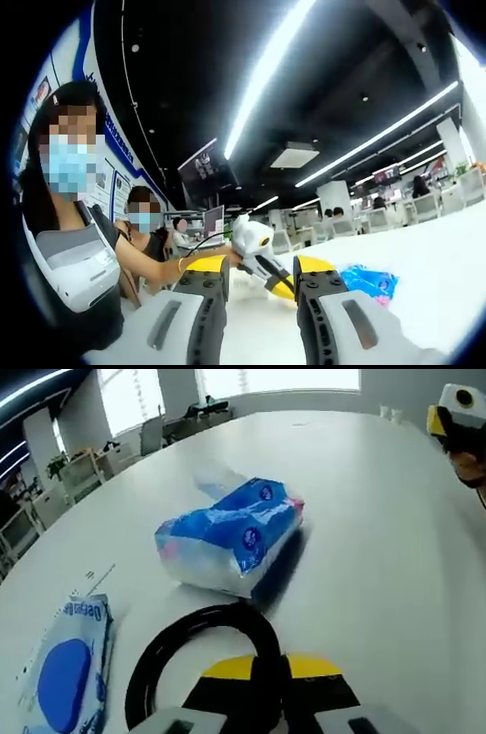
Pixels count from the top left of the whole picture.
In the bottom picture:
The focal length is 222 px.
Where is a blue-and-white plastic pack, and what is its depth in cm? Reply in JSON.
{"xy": [231, 536], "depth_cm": 17.0}
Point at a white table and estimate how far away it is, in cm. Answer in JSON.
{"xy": [395, 559], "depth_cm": 21.2}
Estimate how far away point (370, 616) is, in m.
0.17
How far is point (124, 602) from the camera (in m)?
0.21
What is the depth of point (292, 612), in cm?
18.2
